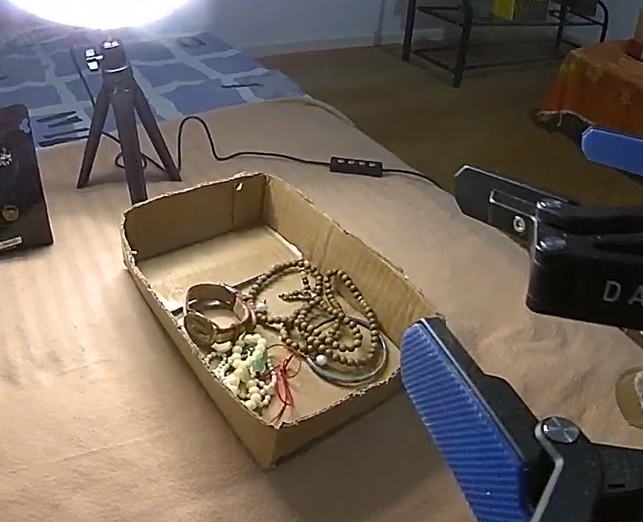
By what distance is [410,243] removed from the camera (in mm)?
567

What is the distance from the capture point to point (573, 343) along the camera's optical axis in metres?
0.475

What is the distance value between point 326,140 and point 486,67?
180.6 cm

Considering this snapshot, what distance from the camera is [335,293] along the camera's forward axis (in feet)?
1.585

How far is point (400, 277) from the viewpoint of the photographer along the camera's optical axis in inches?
16.76

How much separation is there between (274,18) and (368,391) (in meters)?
1.930

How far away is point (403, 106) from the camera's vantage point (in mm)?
1739

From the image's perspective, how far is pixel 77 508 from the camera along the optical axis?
0.287 metres

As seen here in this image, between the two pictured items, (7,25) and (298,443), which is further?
(7,25)

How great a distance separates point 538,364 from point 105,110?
0.511 meters

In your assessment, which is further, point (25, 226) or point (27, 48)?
point (27, 48)

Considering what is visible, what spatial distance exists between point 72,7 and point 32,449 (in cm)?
38.6

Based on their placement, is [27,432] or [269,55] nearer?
[27,432]

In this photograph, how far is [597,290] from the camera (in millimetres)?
124

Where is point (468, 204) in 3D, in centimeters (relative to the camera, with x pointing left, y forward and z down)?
(-5.4, 18.2, -1.8)

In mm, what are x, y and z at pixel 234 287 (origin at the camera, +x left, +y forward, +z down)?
(78, 466, 24)

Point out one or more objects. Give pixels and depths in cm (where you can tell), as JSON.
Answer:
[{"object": "wristwatch", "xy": [218, 312], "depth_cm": 44.2}, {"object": "small tripod", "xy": [129, 138], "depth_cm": 48.9}, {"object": "metal bangle", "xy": [358, 374]}, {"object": "shallow cardboard box", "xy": [358, 252], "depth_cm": 45.6}]

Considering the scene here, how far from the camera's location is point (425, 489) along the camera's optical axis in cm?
34.6
